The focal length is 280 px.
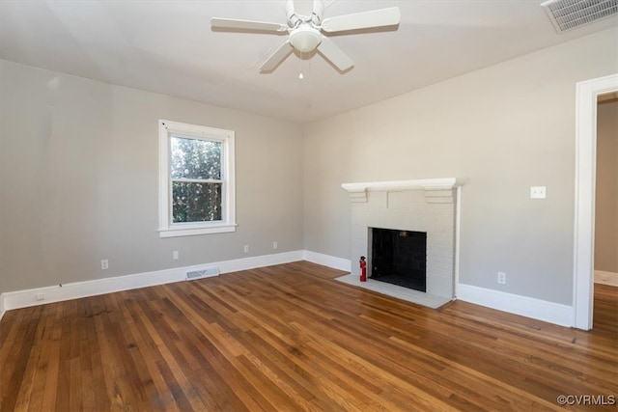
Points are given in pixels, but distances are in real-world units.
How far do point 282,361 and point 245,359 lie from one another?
0.92ft

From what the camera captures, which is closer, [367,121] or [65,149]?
[65,149]

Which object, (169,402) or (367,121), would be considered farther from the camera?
(367,121)

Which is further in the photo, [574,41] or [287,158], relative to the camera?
[287,158]

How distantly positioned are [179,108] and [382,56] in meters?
2.91

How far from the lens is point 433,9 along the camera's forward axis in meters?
2.16

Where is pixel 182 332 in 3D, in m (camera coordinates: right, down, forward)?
(-1.13, 1.14, 2.54)

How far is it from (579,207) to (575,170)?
0.34 metres

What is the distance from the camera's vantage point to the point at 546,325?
2635mm

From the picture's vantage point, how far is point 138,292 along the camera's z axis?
360cm

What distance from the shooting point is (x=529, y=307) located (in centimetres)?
282

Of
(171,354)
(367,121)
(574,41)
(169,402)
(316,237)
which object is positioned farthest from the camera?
(316,237)

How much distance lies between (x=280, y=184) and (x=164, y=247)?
2.20 metres

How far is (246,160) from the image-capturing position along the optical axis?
189 inches

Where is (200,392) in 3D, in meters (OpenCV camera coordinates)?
(-0.67, 1.16, 1.75)

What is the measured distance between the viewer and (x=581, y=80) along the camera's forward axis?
2.53m

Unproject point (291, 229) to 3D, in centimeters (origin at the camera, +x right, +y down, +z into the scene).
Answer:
(-34, 44, 539)

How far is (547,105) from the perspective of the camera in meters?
2.72

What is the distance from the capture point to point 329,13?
2213mm

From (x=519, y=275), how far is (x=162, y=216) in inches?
173

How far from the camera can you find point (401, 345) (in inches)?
90.0

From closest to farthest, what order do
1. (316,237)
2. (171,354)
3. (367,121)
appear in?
(171,354)
(367,121)
(316,237)

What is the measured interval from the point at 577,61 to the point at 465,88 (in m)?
0.95
